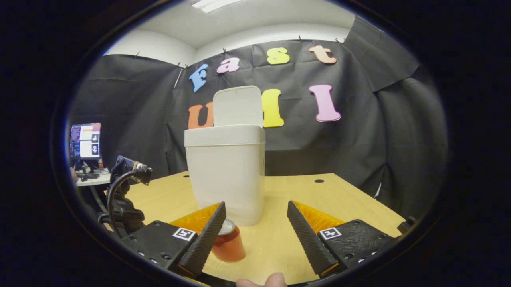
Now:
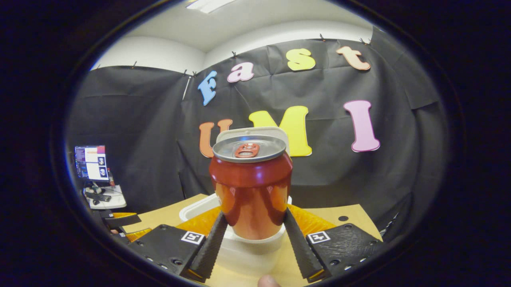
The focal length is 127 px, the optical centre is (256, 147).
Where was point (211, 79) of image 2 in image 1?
[202, 70]
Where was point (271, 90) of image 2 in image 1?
[252, 78]
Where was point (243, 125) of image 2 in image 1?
hidden
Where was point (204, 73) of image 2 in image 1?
[195, 66]
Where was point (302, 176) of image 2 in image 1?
[277, 142]
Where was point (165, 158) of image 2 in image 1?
[155, 139]
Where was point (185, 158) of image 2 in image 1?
[173, 138]
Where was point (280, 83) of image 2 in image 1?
[260, 74]
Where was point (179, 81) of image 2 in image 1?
[173, 71]
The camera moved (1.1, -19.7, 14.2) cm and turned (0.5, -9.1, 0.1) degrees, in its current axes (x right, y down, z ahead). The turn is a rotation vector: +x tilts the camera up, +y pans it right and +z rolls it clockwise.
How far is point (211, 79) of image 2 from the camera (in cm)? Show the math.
In image 1: (202, 70)
Lens distortion: too large to triangulate
Estimated depth ≈ 95.6 cm
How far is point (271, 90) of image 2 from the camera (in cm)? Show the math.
In image 1: (252, 78)
Lens distortion: too large to triangulate
Estimated depth ≈ 70.6 cm
